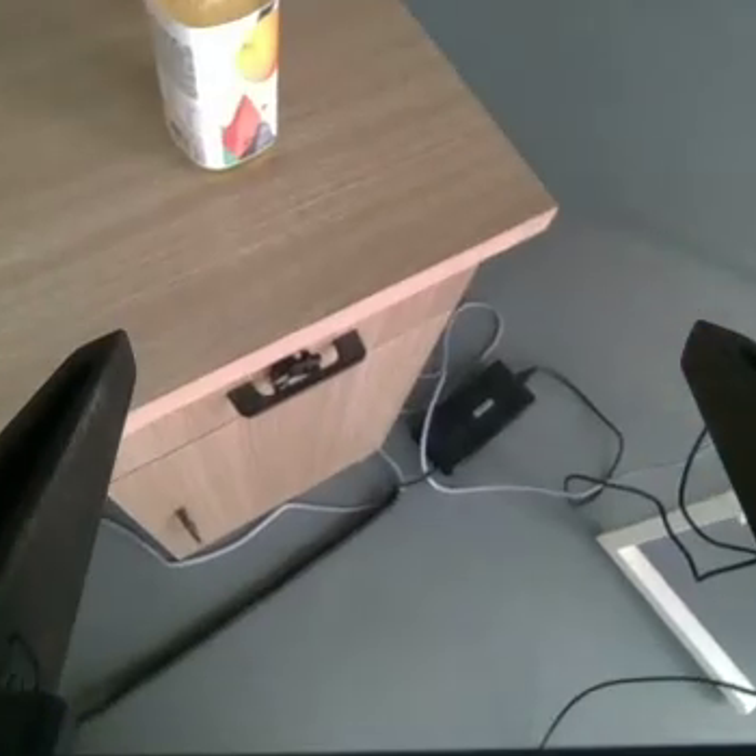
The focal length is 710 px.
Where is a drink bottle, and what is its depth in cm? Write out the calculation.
Location: (219, 74)
Endpoints: (160, 85), (277, 85)
Span in the image = 277 - 160 = 117 px
True span ≈ 6.4 cm
Distance from the camera = focal length × true span / span in the image = 710 × 6.4 / 117 = 38.8 cm
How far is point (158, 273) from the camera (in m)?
0.424
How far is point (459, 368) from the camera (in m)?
1.265
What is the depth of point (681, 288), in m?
1.380
